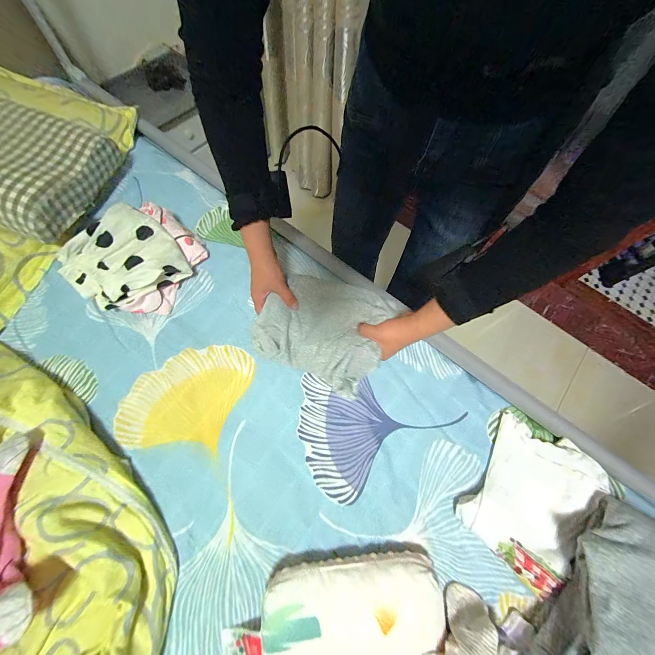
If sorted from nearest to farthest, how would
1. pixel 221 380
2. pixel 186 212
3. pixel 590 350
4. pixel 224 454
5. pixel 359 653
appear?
pixel 359 653
pixel 224 454
pixel 221 380
pixel 186 212
pixel 590 350

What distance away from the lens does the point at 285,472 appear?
0.505 m

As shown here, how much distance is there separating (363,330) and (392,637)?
0.425 m

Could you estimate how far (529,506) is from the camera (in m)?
0.435

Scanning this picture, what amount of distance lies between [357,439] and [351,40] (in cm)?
107.8

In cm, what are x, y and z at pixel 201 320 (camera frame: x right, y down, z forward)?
(-27.2, -1.5, 60.8)

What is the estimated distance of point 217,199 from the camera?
70.9cm

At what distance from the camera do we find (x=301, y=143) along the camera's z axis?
45.48 inches

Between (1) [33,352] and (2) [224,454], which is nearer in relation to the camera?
(2) [224,454]

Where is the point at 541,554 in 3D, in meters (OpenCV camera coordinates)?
(0.310, 0.328, 0.408)

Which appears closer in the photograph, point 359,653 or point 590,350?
point 359,653

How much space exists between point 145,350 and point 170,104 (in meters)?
1.143

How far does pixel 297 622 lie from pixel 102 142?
3.165ft

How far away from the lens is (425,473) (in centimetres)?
49.8

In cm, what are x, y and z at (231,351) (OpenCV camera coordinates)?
(-19.7, 5.0, 58.1)

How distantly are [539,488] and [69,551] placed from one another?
69.8 cm

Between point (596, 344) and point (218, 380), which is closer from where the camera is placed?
point (218, 380)

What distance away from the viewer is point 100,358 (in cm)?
56.9

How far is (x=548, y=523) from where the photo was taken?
422 millimetres

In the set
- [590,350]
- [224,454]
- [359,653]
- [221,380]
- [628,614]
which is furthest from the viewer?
[590,350]

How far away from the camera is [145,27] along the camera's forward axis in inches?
41.02

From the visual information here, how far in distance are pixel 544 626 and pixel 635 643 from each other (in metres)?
0.110

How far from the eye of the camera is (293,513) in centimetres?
48.1
